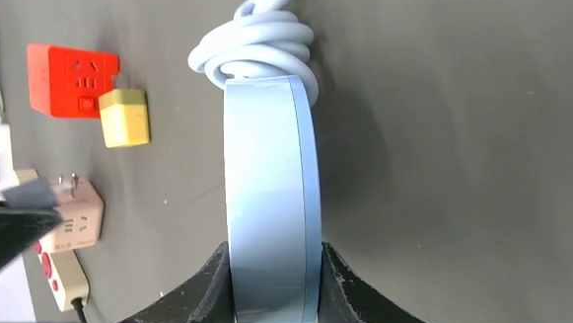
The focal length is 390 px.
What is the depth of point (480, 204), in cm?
15.1
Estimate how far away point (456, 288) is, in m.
0.162
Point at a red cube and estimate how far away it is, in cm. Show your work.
Position in the image: (69, 79)
Opposite edges: (65, 116), (74, 49)
Size in pixels = sqrt((74 - 65)**2 + (116 - 49)**2) = 68 px
True size ~ 5.8 cm
Distance = focal length * true size / size in pixels = 390 * 5.8 / 68 = 33.3 cm
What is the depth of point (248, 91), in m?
0.124
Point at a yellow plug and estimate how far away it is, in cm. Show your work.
Position in the image: (122, 105)
Opposite edges: (120, 89), (127, 145)
Size in pixels = sqrt((127 - 120)**2 + (145 - 89)**2) = 56 px
True size ~ 4.6 cm
Distance = focal length * true size / size in pixels = 390 * 4.6 / 56 = 32.0 cm
